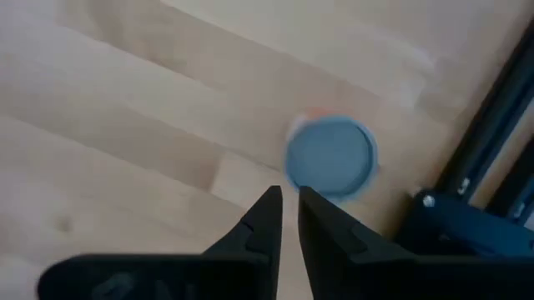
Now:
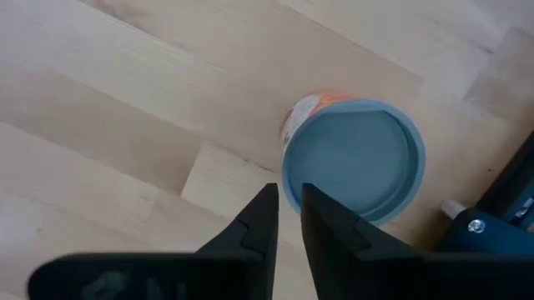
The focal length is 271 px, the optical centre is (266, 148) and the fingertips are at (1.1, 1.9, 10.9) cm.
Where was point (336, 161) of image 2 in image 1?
[320, 155]
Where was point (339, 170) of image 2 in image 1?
[322, 161]
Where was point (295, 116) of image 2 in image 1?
[292, 127]
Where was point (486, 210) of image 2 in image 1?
[439, 191]
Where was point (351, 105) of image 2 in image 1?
[326, 118]
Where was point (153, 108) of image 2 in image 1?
[188, 127]
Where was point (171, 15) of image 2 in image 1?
[198, 61]
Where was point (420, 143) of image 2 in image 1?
[373, 141]
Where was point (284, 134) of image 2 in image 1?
[286, 141]
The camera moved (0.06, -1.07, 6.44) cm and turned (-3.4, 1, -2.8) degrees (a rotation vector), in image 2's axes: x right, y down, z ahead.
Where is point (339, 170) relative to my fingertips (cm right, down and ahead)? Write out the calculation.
Match in image 1: (322, 161)
Lens distortion: small
Without the rotation = (322, 161) rotated by (3.4, -1, 2.8) degrees = (317, 147)
Shift in y = 147 - 170 = -23 px
Pixels from centre = 147 - 148 = -1 px
Depth = (focal length * move down - pixels from centre * move ahead) / shift = (271 * (-1.07) - (-1) * 6.44) / (-23) = (-289.97 - (-6.44)) / (-23) = -283.53 / (-23) = 12.3 cm
Right of the camera = (x - centre x) * depth / focal length = (339 - 266) * 12.3 / 271 = 3.3 cm
Down from the camera = (y - centre y) * depth / focal length = (170 - 148) * 12.3 / 271 = 1.0 cm
From the fingertips = (right, down, depth) - fingertips = (3.3, 1.0, 12.3) - (1.1, 1.9, 10.9) = (2.2, -0.9, 1.4) cm
Between the fingers? no
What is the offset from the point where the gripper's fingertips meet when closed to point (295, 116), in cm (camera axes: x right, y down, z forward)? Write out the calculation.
Match in image 1: (292, 127)
Lens distortion: small
Without the rotation = (292, 127) rotated by (3.4, -1, 2.8) degrees = (289, 112)
Shift in x = 289 - 295 = -6 px, too small to triangulate
Depth ≈ 14.1 cm
Right of the camera = (x - centre x) * depth / focal length = (295 - 266) * 14.1 / 271 = 1.5 cm
Down from the camera = (y - centre y) * depth / focal length = (116 - 148) * 14.1 / 271 = -1.7 cm
From the fingertips = (right, down, depth) - fingertips = (1.5, -1.7, 14.1) - (1.1, 1.9, 10.9) = (0.4, -3.6, 3.2) cm
Between the fingers? no
